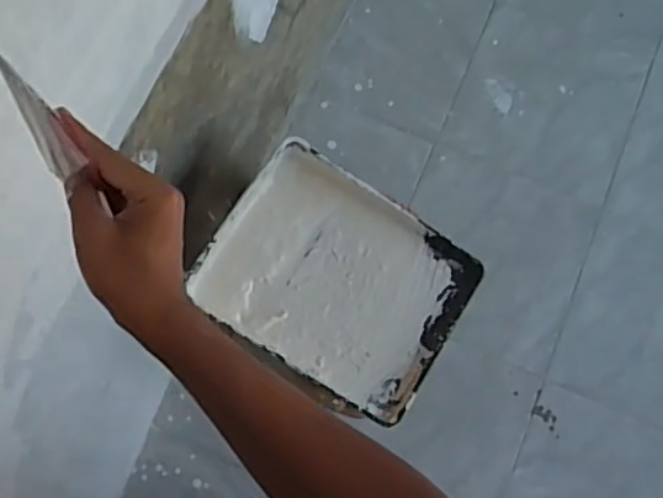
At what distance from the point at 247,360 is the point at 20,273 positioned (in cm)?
36.6

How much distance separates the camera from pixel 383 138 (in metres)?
1.508

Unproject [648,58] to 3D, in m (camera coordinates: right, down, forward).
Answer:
(0.722, -0.433, 1.520)

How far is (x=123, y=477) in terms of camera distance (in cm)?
134.3

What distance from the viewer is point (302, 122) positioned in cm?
150.8

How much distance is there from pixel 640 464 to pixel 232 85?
41.49 inches

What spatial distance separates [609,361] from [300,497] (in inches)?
43.61

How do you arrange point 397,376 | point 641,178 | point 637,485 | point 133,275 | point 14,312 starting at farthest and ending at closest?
1. point 641,178
2. point 637,485
3. point 397,376
4. point 14,312
5. point 133,275

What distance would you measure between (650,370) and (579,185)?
0.413 m

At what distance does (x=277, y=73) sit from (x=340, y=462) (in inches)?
36.63

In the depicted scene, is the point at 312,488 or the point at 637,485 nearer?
the point at 312,488

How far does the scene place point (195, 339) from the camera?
43.1 cm

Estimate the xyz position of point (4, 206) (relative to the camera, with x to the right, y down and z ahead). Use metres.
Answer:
(-0.288, -0.038, 0.621)

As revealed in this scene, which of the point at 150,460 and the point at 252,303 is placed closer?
the point at 252,303

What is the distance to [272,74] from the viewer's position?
1208 mm

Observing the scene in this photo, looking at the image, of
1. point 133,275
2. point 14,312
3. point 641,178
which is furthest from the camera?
point 641,178

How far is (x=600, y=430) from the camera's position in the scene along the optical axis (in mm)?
1355

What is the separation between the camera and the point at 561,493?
133.0 centimetres

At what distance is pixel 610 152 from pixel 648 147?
8.5 cm

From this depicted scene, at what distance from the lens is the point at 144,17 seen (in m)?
0.713

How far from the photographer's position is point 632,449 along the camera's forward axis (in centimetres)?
135.2

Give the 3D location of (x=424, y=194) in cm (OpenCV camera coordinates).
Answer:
(20.1, -11.9, 147.7)

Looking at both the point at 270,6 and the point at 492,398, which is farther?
the point at 492,398
